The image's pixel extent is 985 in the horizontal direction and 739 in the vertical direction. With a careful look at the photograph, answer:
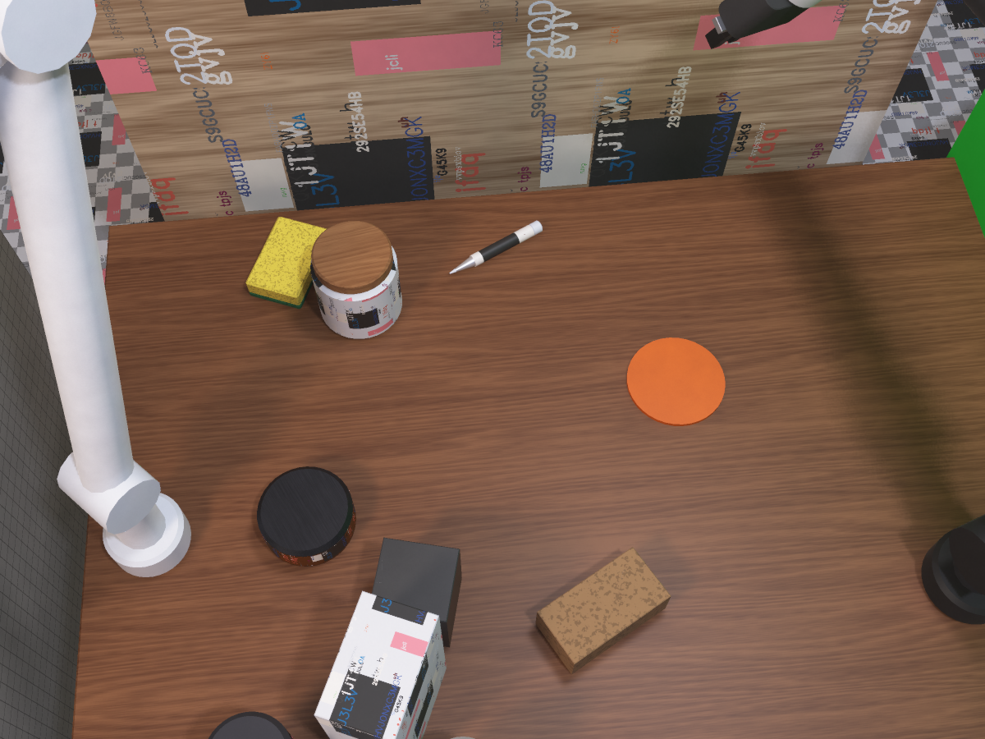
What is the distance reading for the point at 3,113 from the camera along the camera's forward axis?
0.588 metres

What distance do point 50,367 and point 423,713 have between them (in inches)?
26.41

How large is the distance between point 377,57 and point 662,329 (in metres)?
0.454

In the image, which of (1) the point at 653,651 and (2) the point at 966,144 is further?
(2) the point at 966,144

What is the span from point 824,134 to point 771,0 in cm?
56.7

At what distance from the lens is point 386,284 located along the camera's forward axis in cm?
105.0

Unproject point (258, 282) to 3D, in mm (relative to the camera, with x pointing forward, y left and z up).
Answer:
(1114, 232, 86)

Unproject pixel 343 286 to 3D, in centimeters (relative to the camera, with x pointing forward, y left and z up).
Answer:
(102.8, 13.7, 7.6)

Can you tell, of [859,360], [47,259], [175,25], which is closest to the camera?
[47,259]

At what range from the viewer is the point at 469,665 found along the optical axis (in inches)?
37.74

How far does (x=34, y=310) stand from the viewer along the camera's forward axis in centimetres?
126.2

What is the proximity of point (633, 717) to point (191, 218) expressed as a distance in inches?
35.25

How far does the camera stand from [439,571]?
91.6 centimetres

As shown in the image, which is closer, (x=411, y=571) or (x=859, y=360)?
(x=411, y=571)

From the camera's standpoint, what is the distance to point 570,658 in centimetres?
92.5

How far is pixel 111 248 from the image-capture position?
45.75 inches

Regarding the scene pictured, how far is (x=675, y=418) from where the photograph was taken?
1.066 meters
